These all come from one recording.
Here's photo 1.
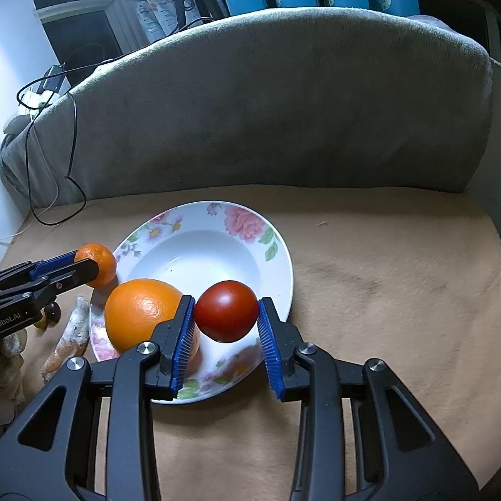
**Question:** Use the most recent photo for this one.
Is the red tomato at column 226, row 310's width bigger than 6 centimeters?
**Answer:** No

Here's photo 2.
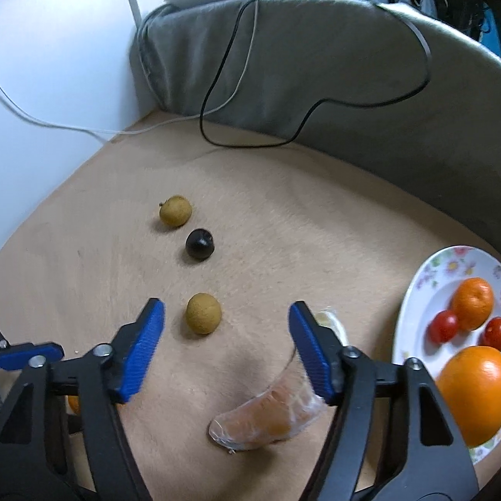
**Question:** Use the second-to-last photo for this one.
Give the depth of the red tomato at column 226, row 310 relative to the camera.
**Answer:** 10.5 centimeters

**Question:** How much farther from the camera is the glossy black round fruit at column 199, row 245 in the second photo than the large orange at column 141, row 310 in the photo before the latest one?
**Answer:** 5.5 centimeters

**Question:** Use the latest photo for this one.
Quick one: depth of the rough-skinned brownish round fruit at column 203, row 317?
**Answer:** 14.6 centimeters

